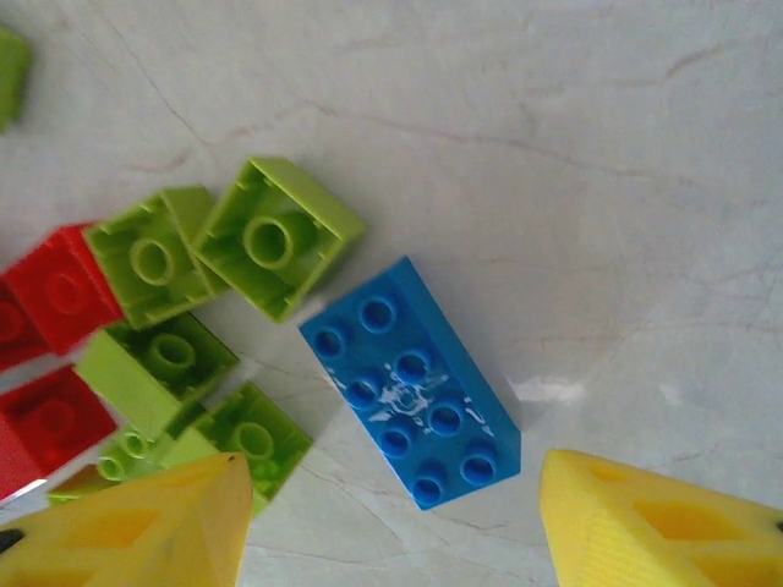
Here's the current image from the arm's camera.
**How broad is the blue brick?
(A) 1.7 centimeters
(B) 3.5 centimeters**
(B)

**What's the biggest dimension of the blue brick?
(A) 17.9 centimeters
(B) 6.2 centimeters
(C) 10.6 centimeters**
(B)

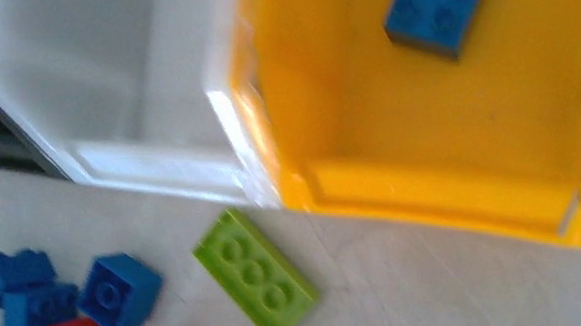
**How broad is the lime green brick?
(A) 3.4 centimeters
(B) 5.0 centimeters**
(A)

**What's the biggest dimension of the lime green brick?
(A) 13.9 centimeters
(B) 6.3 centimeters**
(B)

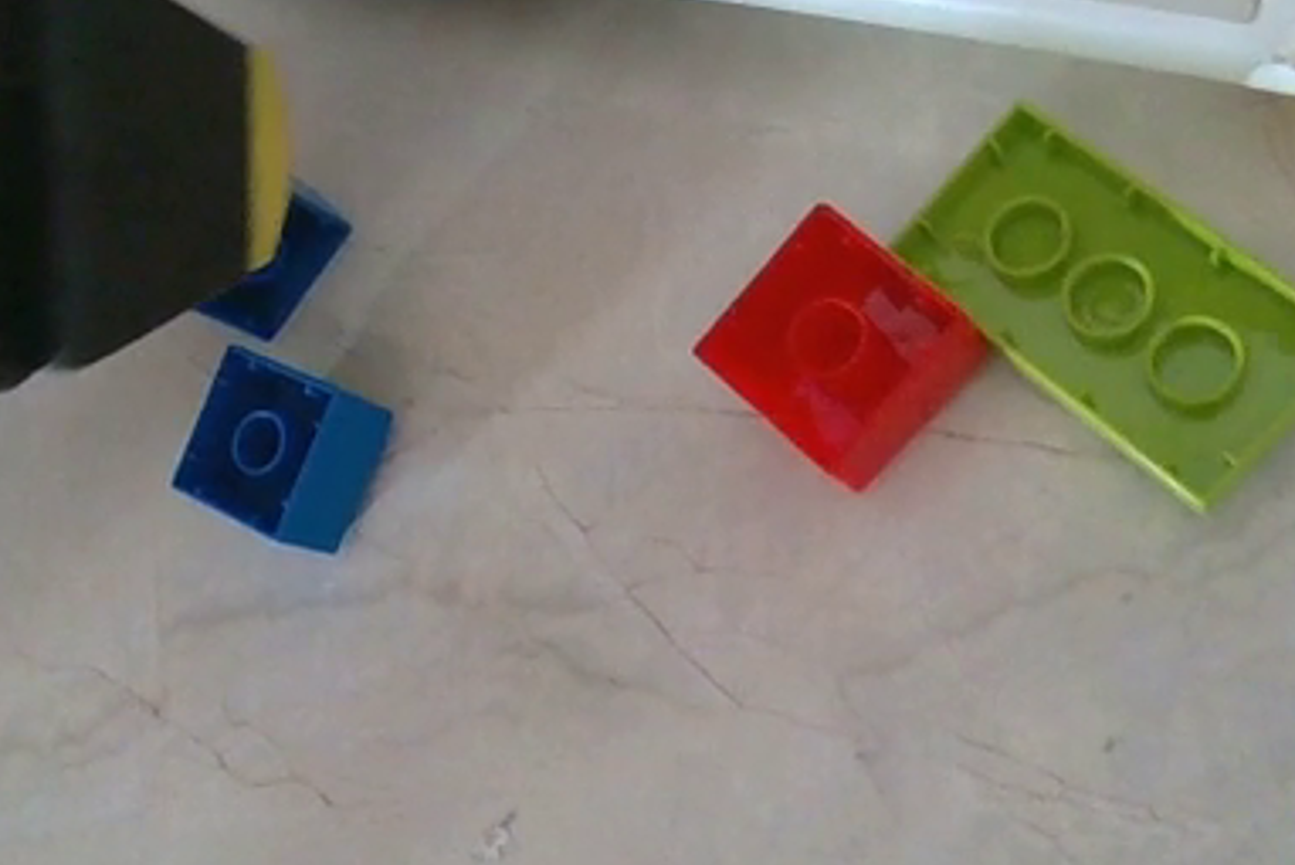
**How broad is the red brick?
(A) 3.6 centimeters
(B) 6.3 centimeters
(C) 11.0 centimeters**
(A)

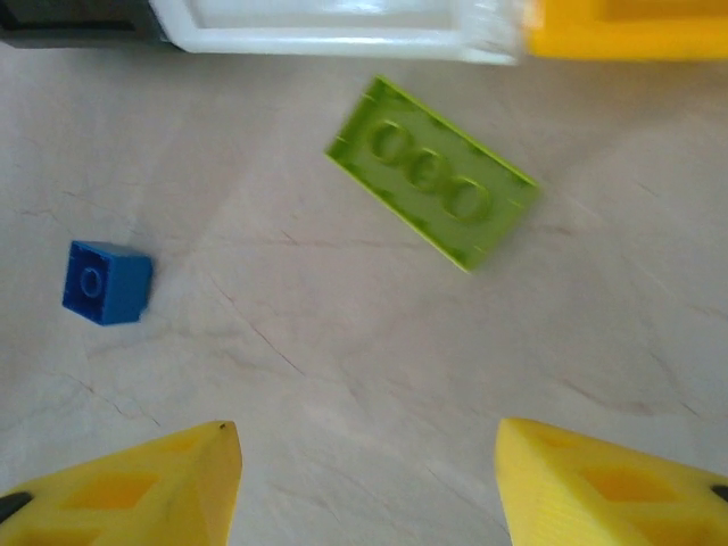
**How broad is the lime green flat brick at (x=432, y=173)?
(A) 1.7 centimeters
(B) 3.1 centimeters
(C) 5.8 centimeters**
(B)

